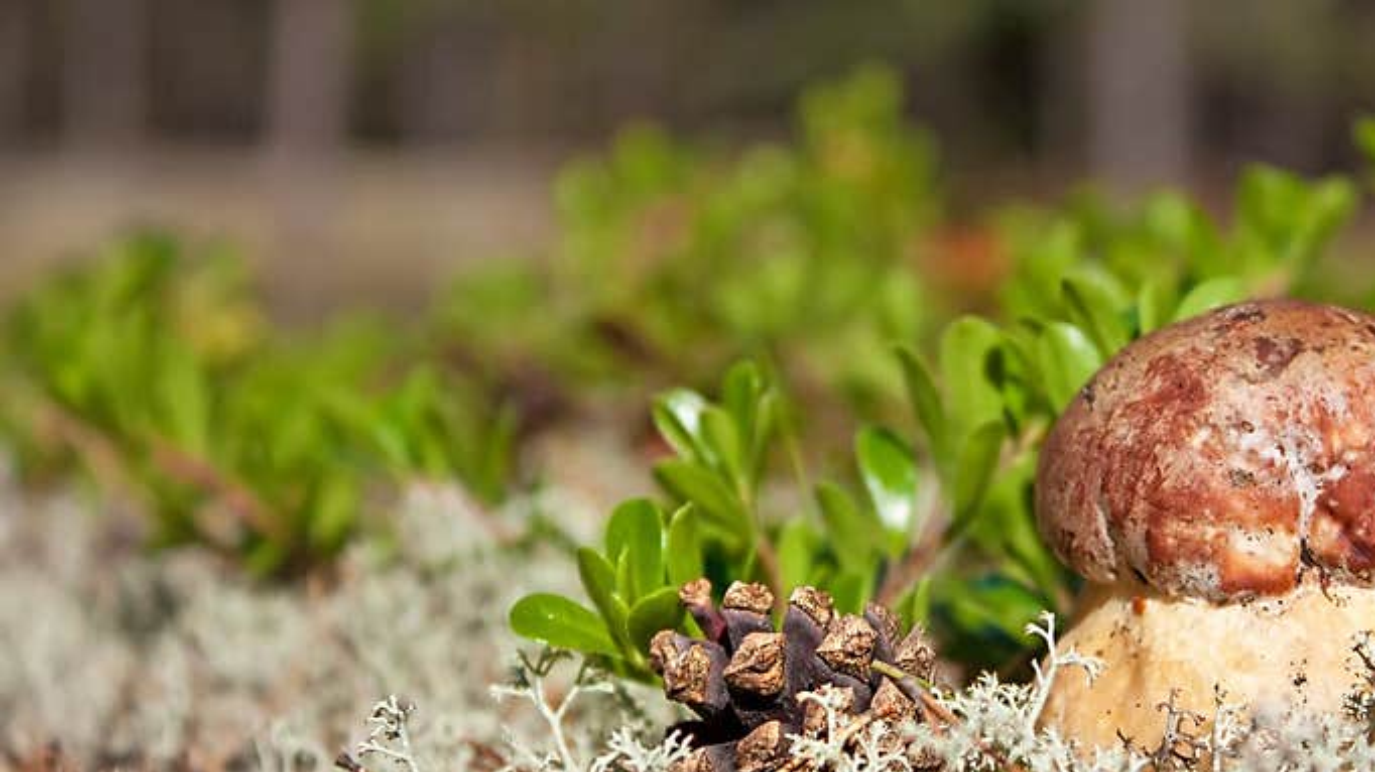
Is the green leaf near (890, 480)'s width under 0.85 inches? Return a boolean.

true

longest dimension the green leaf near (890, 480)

Around 0.8 inches long.

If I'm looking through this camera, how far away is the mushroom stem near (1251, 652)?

13.5 inches from the camera.

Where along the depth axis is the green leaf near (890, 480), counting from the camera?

Close to 16.0 inches.

